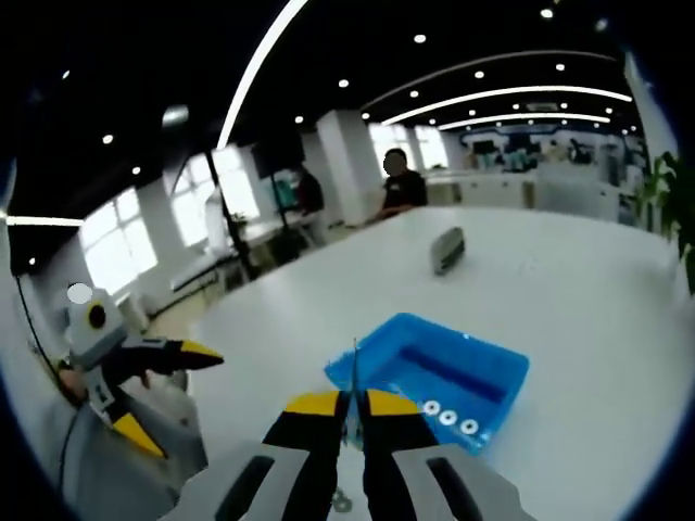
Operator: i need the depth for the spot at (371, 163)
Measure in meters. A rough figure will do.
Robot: 3.75
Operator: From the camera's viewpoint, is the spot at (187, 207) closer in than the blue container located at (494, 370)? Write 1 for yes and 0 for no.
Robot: 0
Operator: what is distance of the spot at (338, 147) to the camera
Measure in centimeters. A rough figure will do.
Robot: 346
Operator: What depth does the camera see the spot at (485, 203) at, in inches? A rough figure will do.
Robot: 85
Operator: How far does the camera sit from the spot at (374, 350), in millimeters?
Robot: 258
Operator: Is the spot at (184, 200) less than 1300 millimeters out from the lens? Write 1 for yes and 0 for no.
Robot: 0
